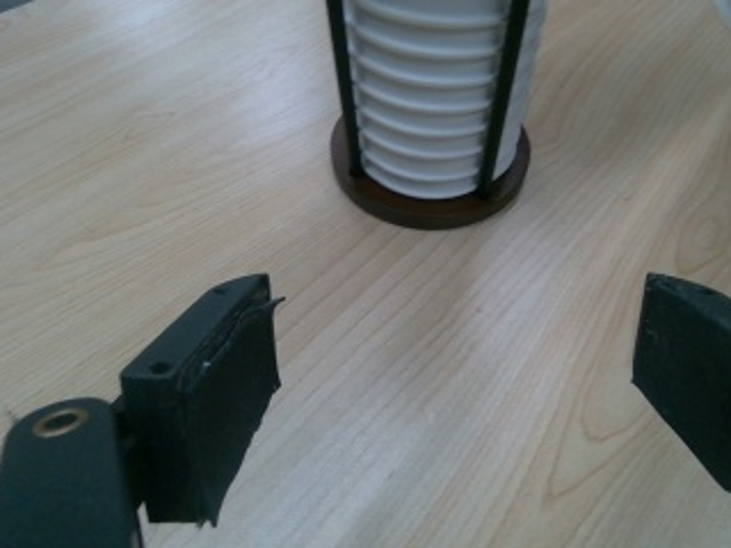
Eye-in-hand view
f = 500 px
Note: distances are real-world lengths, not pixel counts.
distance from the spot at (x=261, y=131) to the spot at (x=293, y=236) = 0.082 metres.
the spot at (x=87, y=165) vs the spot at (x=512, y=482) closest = The spot at (x=512, y=482).
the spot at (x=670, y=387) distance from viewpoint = 0.086 metres.
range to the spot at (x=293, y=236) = 0.244 metres.
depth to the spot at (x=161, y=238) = 0.247 metres.
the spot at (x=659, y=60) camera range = 0.317 metres.
